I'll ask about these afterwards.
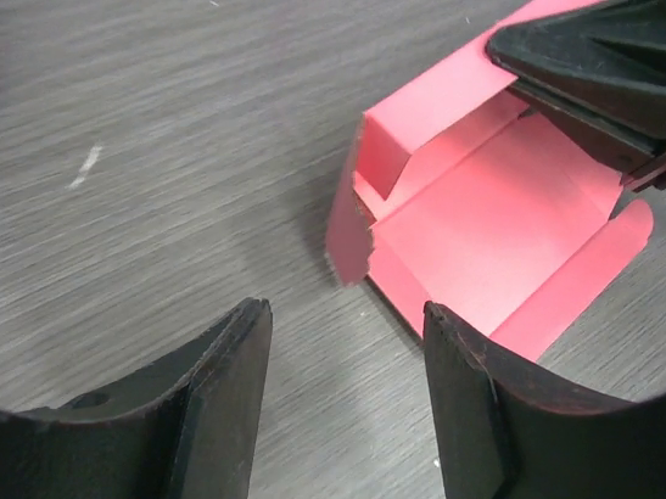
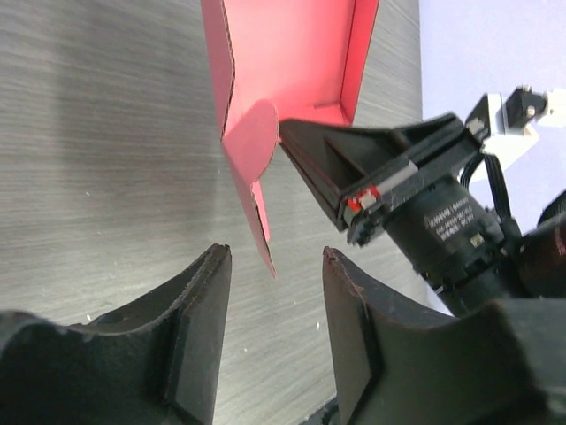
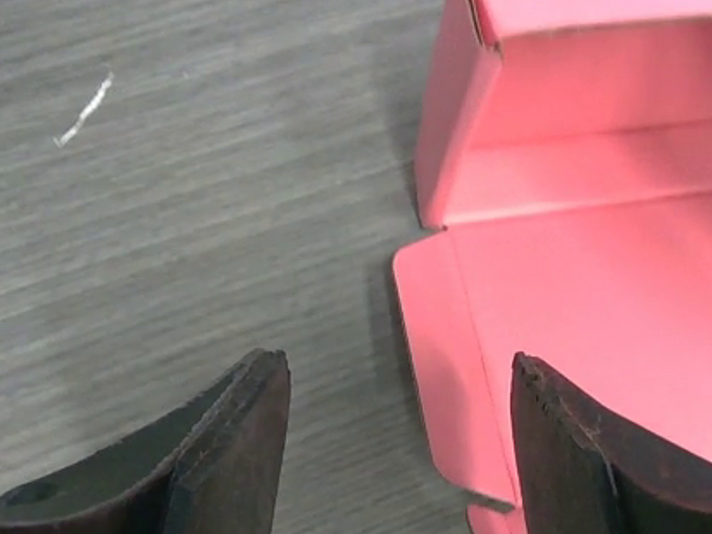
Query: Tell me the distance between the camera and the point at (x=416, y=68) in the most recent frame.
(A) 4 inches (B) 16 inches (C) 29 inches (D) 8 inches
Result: (D)
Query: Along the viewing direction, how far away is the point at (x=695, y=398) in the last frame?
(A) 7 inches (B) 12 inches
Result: (A)
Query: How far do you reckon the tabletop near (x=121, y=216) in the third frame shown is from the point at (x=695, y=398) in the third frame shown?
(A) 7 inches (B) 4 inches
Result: (A)
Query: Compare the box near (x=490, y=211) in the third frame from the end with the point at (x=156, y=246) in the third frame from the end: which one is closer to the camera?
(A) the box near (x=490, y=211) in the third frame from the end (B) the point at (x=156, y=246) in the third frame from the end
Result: (B)
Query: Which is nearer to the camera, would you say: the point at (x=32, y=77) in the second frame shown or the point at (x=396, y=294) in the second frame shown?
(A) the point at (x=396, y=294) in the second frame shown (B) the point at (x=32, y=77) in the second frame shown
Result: (A)
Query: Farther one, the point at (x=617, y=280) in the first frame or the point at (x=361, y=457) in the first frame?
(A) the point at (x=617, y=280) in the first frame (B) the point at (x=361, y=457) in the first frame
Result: (A)
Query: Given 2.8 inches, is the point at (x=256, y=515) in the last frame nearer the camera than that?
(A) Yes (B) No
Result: (B)
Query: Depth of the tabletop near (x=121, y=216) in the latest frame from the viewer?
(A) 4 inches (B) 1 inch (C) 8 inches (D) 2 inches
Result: (C)
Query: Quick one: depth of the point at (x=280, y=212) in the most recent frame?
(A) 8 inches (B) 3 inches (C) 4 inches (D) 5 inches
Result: (A)
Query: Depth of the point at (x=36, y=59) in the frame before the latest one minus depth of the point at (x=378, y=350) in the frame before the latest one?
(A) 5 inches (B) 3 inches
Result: (A)
